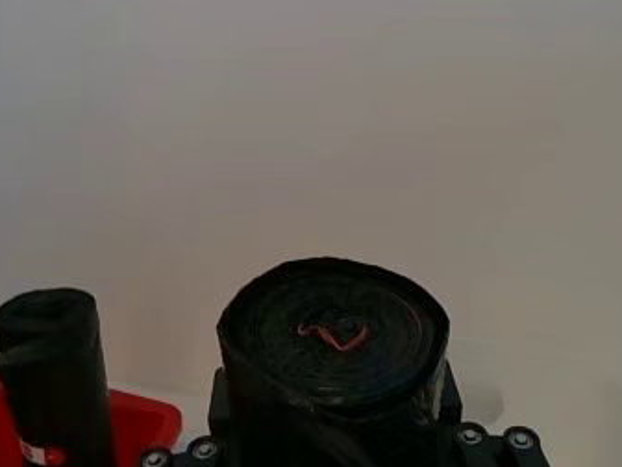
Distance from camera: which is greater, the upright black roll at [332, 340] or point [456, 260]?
Point [456, 260]
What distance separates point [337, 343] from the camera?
13.2 cm
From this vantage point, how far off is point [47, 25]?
44.8 cm
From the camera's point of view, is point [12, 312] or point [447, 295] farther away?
Point [447, 295]
